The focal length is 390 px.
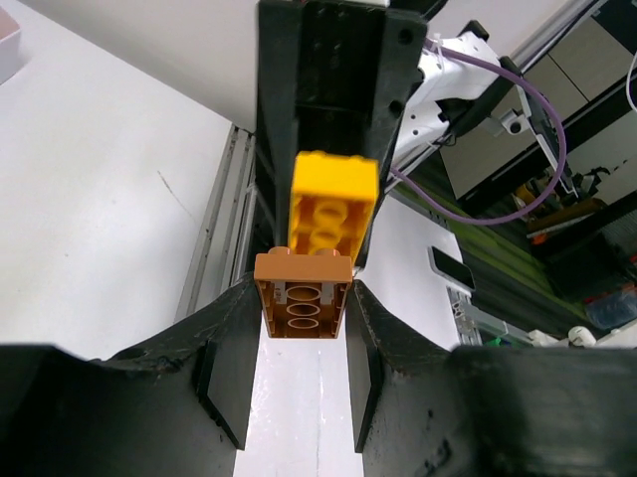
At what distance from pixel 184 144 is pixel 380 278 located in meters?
0.43

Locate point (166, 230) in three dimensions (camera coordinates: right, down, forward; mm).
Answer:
(-209, -17, 538)

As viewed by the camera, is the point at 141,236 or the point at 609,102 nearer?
the point at 141,236

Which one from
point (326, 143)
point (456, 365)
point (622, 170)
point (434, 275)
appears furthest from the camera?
point (622, 170)

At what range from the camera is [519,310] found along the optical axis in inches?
122.39

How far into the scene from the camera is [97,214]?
19.20 inches

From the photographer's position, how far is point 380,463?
2.84 inches

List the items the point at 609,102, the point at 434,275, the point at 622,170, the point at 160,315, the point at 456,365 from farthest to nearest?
1. the point at 622,170
2. the point at 609,102
3. the point at 434,275
4. the point at 160,315
5. the point at 456,365

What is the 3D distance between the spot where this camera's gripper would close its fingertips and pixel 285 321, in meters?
0.02

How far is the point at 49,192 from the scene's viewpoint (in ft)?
1.53

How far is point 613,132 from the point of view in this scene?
3.50 meters

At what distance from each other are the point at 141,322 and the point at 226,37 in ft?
1.67

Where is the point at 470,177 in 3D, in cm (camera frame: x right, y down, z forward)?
(140.7, -60.1, 361.4)

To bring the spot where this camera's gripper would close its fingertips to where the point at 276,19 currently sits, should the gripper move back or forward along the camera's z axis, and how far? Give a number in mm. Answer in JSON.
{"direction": "forward", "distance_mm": 32}

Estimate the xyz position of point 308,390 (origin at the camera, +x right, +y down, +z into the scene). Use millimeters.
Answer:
(-14, 201, 530)

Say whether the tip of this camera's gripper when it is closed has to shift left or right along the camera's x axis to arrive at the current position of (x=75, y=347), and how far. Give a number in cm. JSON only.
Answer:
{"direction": "left", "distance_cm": 24.2}

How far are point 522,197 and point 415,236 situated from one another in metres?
3.73

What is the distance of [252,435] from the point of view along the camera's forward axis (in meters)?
0.45

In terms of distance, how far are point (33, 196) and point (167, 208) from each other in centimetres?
15.9

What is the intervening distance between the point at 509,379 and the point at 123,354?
67mm

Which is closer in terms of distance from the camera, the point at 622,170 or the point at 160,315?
the point at 160,315

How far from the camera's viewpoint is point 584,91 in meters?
2.94

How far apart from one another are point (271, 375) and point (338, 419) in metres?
0.12

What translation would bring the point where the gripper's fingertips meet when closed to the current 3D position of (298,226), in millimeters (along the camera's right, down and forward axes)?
(-2, -23, 11)

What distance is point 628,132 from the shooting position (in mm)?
3443

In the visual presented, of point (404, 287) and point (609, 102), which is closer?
point (404, 287)

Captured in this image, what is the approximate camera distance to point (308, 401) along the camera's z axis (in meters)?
0.52
